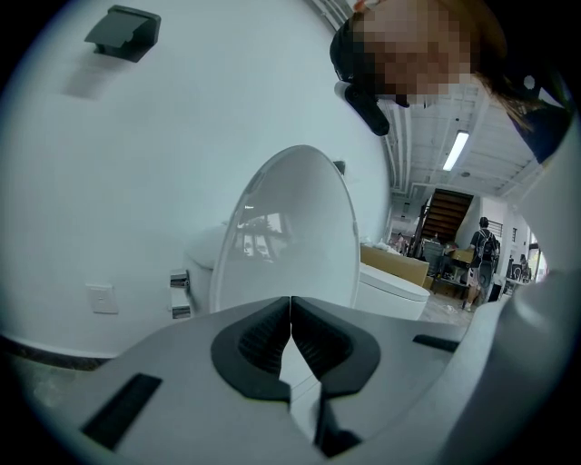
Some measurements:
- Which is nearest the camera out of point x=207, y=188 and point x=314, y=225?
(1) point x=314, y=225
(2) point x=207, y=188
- 1
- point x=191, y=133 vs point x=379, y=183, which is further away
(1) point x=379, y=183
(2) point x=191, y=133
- 1
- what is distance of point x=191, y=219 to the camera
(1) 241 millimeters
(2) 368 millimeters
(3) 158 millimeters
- 2
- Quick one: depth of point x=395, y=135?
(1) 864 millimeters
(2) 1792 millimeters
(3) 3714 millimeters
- 2
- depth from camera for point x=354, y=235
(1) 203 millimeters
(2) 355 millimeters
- 2
